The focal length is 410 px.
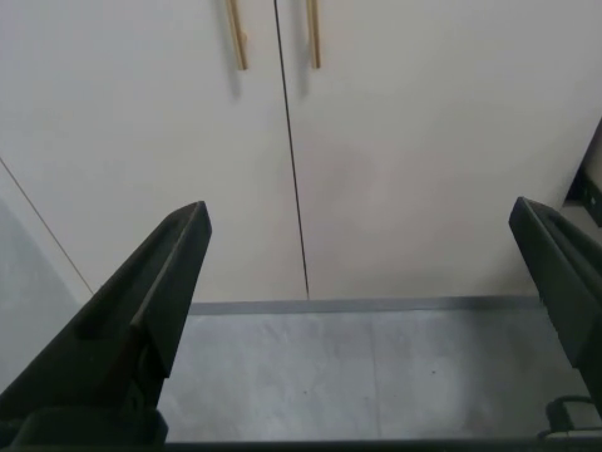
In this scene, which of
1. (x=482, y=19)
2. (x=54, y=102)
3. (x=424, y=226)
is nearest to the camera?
(x=482, y=19)

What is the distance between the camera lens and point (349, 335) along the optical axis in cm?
80.7

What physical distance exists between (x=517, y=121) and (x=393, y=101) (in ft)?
0.52

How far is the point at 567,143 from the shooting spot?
502 mm

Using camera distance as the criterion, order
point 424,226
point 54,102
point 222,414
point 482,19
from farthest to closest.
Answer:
point 222,414, point 424,226, point 54,102, point 482,19

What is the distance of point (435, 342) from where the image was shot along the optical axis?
779 mm

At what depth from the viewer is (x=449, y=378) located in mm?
725

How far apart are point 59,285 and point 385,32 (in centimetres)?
66.6

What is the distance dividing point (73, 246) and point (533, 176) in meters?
0.70

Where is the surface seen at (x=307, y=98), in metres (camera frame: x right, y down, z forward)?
(0.009, -0.150, 0.484)

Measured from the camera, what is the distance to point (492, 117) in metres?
0.48

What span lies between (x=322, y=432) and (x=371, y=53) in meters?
0.59

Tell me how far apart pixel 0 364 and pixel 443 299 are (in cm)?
75.0

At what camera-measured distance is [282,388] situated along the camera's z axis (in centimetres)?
74.0

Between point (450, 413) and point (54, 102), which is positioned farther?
point (450, 413)

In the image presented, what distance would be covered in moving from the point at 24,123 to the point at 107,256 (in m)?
0.24

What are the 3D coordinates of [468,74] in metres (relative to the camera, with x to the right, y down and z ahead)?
(0.190, -0.172, 0.452)

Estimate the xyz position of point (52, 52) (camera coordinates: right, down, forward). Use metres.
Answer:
(-0.272, -0.191, 0.470)

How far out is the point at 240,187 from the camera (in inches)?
22.75

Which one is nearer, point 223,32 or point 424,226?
point 223,32

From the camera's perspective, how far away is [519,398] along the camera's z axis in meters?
0.69

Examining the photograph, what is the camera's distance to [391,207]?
0.59 meters

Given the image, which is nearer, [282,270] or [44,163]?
[44,163]
